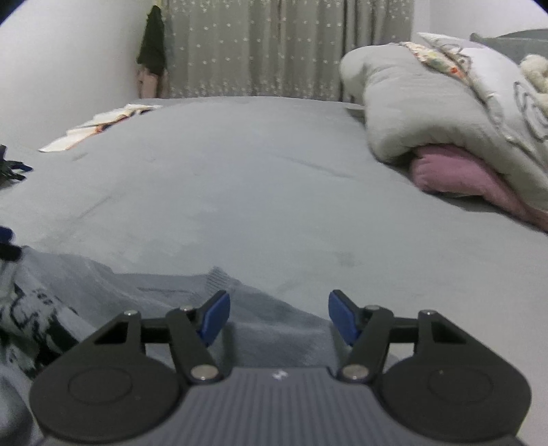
Order the spot at pixel (282, 54) and the spot at pixel (487, 226) by distance to the camera: which is closest?
a: the spot at pixel (487, 226)
b: the spot at pixel (282, 54)
=> a
Taking the spot at pixel (463, 132) as the reference, how far behind it is the spot at pixel (417, 179) in depth?
a: 85 mm
b: 45 mm
=> a
please estimate depth for the spot at pixel (425, 85)
a: 710 mm
b: 381 mm
c: 1321 mm
d: 205 mm
=> b
